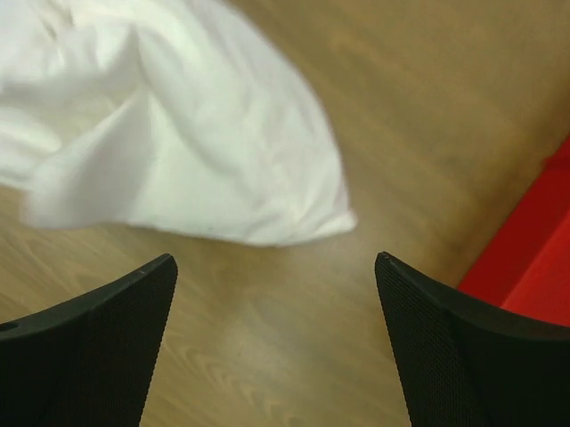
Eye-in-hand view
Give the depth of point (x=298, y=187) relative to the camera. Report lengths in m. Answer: 0.262 m
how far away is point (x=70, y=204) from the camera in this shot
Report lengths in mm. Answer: 215 mm
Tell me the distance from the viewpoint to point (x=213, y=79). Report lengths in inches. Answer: 9.0 in
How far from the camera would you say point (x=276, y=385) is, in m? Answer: 0.299 m
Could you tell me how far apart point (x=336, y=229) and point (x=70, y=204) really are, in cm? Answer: 18.2 cm
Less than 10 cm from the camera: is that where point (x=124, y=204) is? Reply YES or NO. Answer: NO
